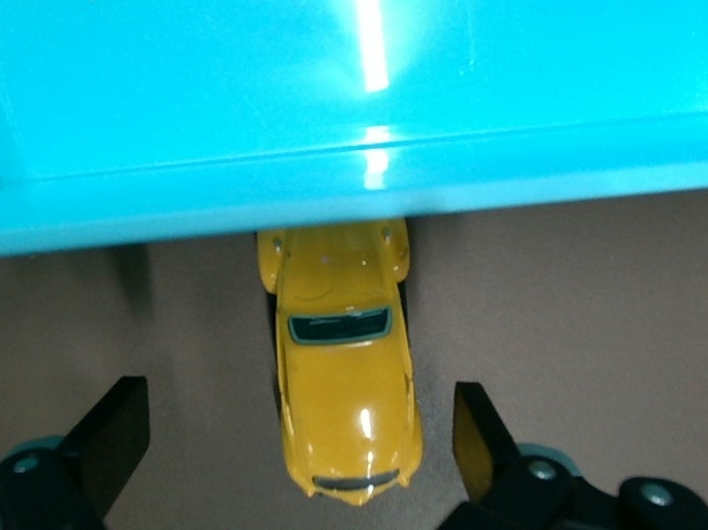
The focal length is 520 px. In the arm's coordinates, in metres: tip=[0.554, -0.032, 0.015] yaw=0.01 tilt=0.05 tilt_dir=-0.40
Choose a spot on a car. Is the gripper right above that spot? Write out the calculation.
Car: pixel (344, 395)
Going straight down, the gripper lands at: (302, 410)
Offset right in the picture ≈ 0.013 m
Offset up in the picture ≈ 0.011 m
Picture right, in the arm's axes = (cos(yaw), sin(yaw)) = (cos(0.01), sin(0.01)) = (1.000, 0.010)
Picture up, in the arm's axes = (-sin(yaw), cos(yaw)) = (-0.010, 1.000)
Move = offset right × picture right + offset up × picture up = 0.013 × (1.000, 0.010) + 0.011 × (-0.010, 1.000) = (0.013, 0.011) m
Target = tip + move = (0.554, -0.032) + (0.013, 0.011) = (0.567, -0.021) m
Distance to move = √(0.013² + 0.011²) = 0.017 m
Lined up (within 0.02 m)? 0.017 < 0.02, so yes
